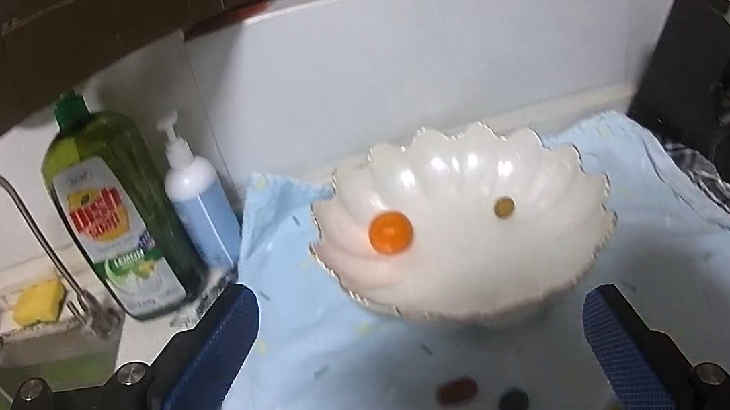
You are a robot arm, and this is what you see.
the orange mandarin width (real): 0.045 m
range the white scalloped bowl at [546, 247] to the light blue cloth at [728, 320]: 0.197 m
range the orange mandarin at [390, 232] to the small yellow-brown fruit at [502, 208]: 0.122 m
